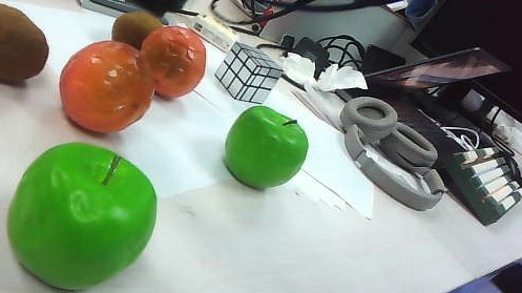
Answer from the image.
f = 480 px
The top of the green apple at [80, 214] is 6.5 cm above the tabletop.
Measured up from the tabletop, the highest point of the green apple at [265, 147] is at 6.9 cm.
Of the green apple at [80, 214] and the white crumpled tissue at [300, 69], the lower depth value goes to the green apple.
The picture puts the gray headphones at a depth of 75.0 cm.
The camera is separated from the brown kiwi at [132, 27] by 53.8 cm.
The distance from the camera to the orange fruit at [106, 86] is 38.0 cm.
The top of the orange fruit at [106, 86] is 6.8 cm above the tabletop.
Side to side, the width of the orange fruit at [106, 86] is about 7.7 cm.
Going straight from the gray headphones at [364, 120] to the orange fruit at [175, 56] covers 38.9 cm.
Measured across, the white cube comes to 7.6 cm.
